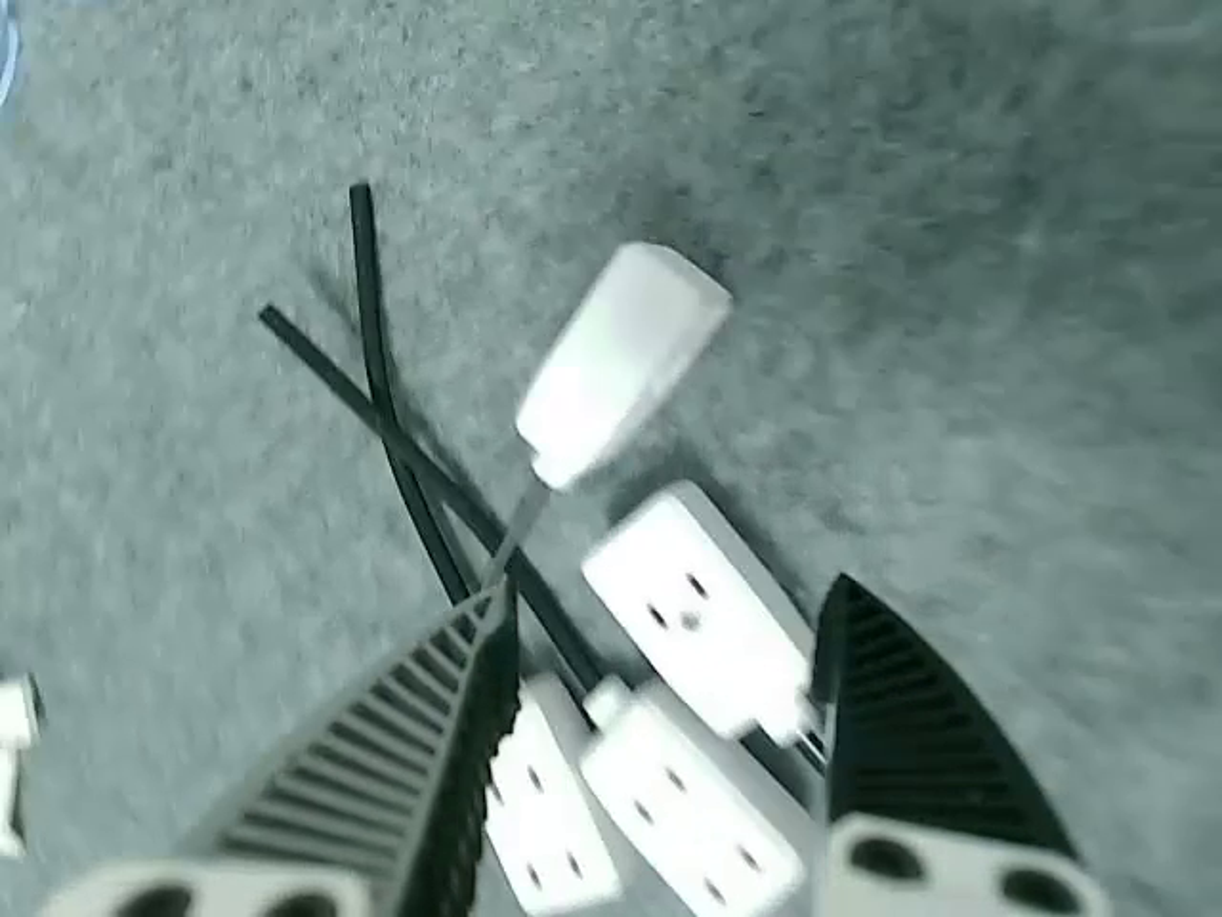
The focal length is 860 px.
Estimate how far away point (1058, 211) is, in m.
0.172
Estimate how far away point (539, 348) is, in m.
0.214
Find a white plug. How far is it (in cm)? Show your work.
Pixel: (621, 360)
Edges: (535, 470), (689, 261)
Size in pixels = √((689 − 535)² + (470 − 261)²) = 260 px
True size ≈ 6.3 cm
Distance from the camera = focal length × true size ÷ size in pixels = 860 × 6.3 ÷ 260 = 20.8 cm
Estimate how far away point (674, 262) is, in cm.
19.2
